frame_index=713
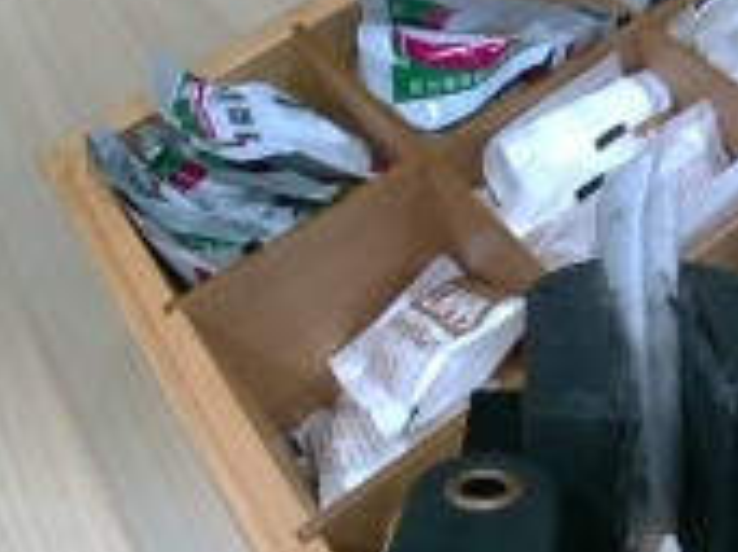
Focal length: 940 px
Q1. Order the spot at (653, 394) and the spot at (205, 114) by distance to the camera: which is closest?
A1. The spot at (653, 394)

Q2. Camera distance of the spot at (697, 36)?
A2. Around 0.25 metres

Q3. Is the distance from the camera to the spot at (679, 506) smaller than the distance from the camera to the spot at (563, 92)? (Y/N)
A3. Y

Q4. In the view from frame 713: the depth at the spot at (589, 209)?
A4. Around 0.22 metres

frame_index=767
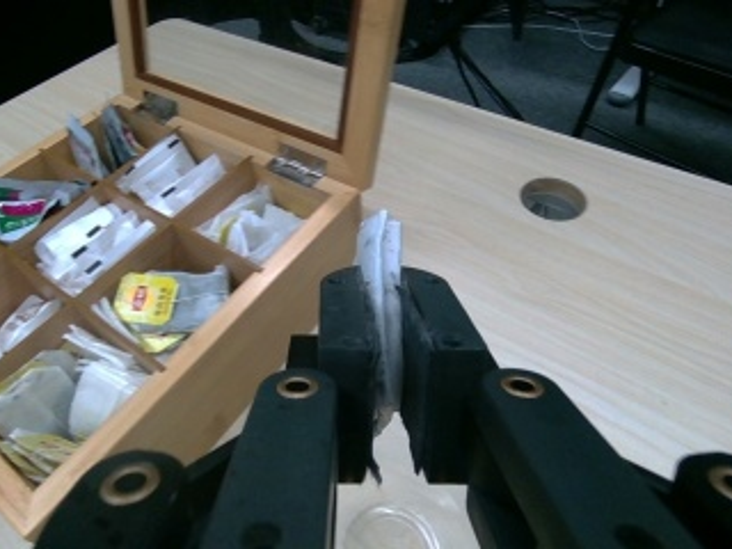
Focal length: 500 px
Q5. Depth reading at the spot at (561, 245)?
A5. Around 0.37 metres

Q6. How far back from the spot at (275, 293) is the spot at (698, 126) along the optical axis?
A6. Around 1.21 metres

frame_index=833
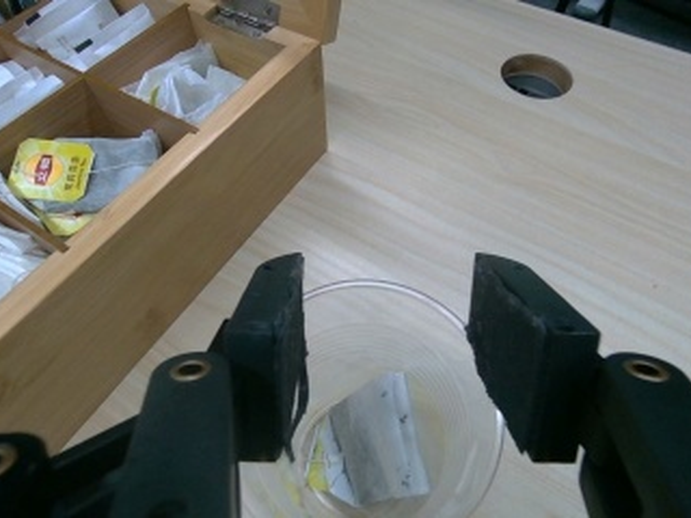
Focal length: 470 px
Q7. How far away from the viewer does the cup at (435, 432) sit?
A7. Around 0.20 metres

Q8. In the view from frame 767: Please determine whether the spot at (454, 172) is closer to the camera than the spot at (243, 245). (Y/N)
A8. N

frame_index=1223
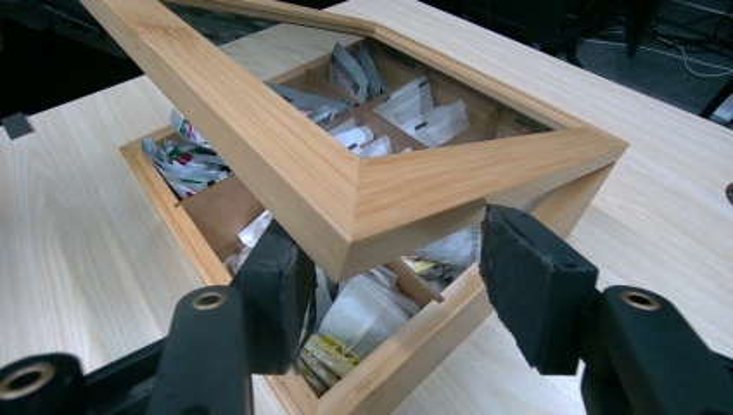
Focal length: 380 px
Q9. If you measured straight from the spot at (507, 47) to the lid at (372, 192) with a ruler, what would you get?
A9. Around 0.47 metres

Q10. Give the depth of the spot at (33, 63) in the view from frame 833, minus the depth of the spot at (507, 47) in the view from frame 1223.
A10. -0.24 metres

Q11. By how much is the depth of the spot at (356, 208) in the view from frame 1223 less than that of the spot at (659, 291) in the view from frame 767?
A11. 0.26 metres

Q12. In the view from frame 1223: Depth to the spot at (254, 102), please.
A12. Around 0.11 metres

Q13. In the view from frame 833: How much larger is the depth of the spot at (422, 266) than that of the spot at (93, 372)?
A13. Around 0.05 metres

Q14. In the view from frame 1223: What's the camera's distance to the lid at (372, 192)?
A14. Around 0.09 metres

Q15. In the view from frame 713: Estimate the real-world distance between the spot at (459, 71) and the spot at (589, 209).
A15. Around 0.07 metres

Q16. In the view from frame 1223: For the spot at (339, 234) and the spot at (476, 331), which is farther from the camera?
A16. The spot at (476, 331)

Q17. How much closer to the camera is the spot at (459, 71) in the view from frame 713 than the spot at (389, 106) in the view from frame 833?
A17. 0.05 metres

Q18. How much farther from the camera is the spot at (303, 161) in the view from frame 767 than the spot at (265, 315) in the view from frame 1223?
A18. 0.24 metres

